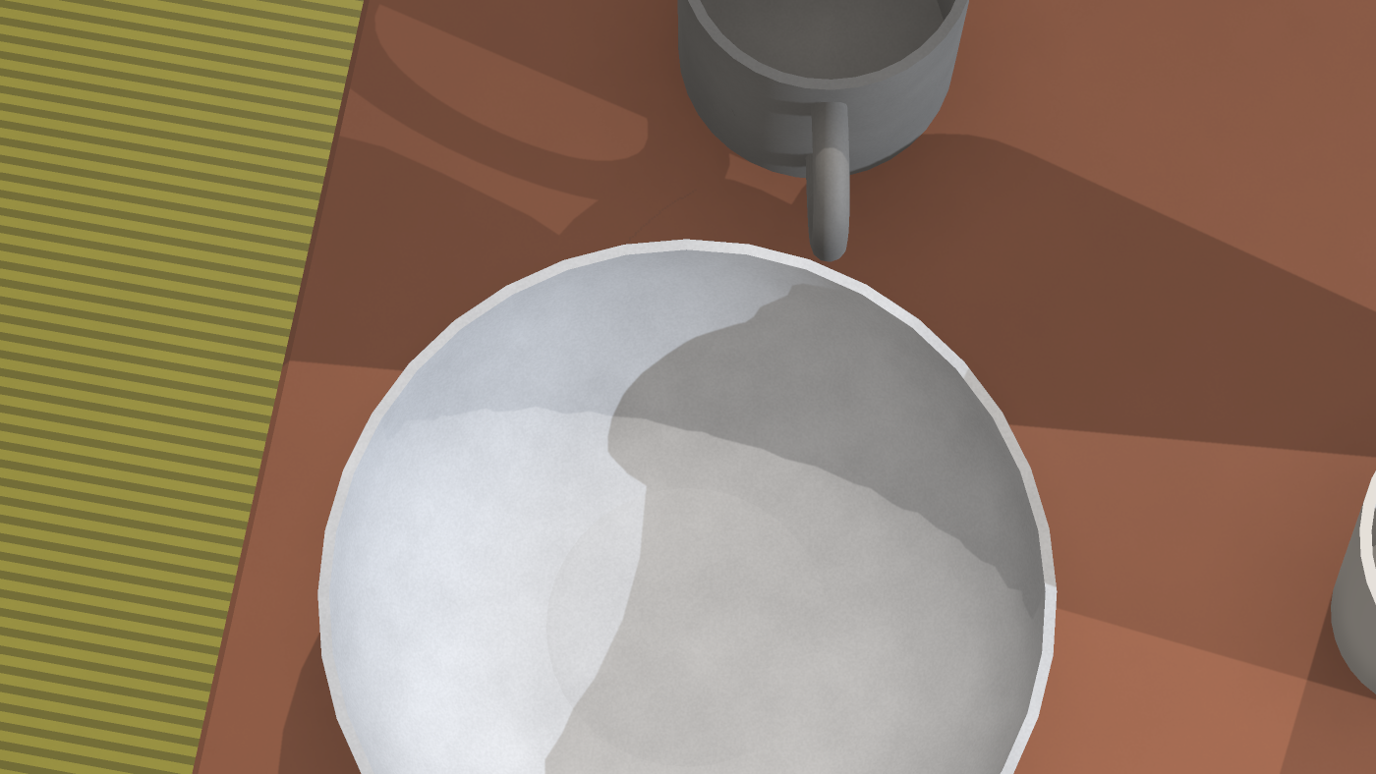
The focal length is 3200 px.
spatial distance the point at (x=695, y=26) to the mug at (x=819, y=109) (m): 0.041
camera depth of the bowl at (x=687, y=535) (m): 0.901
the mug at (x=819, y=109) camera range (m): 0.867
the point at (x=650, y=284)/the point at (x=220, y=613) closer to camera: point at (x=650, y=284)
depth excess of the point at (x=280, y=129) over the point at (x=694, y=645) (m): 0.897
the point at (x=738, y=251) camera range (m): 0.870
